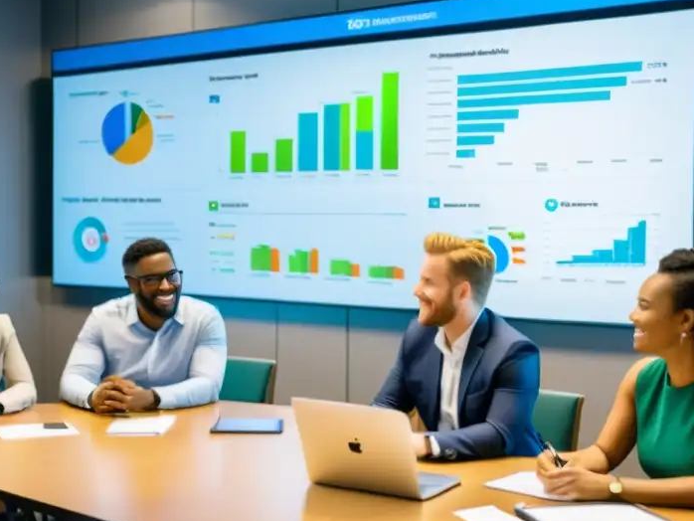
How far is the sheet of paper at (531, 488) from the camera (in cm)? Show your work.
Edge pixels: (486, 482), (568, 499)
Actual size ≈ 22.3 cm
Apparent size = √((568 - 486)² + (499 - 482)²) = 84 px
Focal length ≈ 1130 px
Distance from the camera = focal length · actual size / apparent size = 1130 · 22.3 / 84 = 300.0 cm
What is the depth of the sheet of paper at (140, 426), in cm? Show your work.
Edge pixels: (107, 427), (173, 424)
Actual size ≈ 22.8 cm
Apparent size = √((173 - 107)² + (427 - 424)²) = 66 px
Distance from the camera = focal length · actual size / apparent size = 1130 · 22.8 / 66 = 390.4 cm
